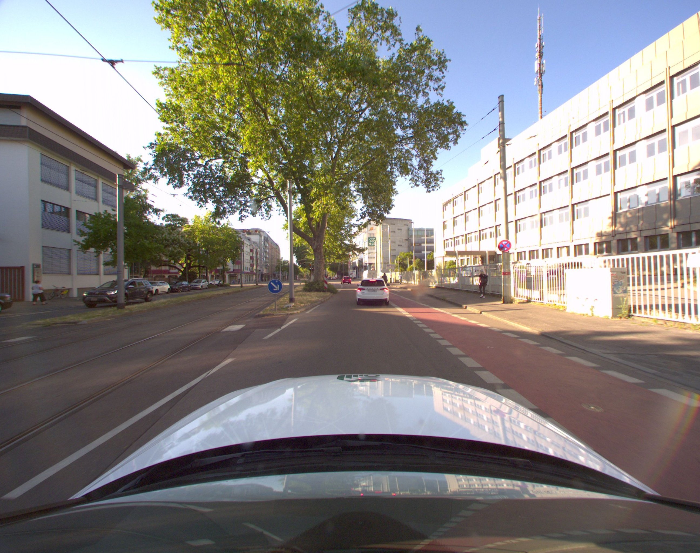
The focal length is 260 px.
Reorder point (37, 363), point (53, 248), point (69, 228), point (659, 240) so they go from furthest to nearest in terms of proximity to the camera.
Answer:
point (659, 240)
point (69, 228)
point (53, 248)
point (37, 363)

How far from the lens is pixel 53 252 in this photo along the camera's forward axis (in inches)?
876

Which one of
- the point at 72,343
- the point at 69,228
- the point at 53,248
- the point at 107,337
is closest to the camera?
the point at 72,343

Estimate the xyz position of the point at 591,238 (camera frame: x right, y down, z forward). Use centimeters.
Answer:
(2863, -431, 3177)

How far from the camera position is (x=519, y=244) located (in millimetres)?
42467

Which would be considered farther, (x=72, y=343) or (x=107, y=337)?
(x=107, y=337)

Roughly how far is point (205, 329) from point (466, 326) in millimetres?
7853

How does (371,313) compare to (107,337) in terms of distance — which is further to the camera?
(371,313)

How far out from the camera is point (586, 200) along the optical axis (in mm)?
32517

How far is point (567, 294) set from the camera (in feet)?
31.4

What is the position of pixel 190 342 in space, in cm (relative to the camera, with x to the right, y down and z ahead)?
(-403, 163, 642)

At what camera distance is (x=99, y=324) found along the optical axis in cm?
934

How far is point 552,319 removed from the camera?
27.3 ft

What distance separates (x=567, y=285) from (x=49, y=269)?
35.4 metres

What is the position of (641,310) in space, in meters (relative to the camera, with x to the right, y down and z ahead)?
(8.58, 1.04, 7.85)

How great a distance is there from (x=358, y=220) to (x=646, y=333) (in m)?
14.1

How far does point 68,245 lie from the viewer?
929 inches

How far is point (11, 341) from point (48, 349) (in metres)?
2.05

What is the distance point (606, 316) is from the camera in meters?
8.03

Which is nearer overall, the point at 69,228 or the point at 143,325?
the point at 143,325

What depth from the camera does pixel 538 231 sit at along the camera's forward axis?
128ft

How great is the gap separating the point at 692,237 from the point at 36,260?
55545 mm

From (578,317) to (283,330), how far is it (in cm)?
914
